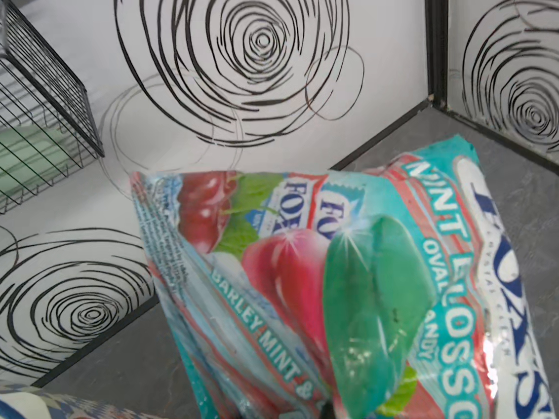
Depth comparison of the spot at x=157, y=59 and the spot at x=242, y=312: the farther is the spot at x=157, y=59.
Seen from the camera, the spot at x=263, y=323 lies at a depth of 9.0 centimeters.
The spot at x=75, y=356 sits 63.3 centimeters from the camera.
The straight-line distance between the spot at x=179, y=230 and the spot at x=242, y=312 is 3.3 centimeters.
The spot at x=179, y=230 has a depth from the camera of 11.0 centimeters.
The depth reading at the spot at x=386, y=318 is 8.1 centimeters.
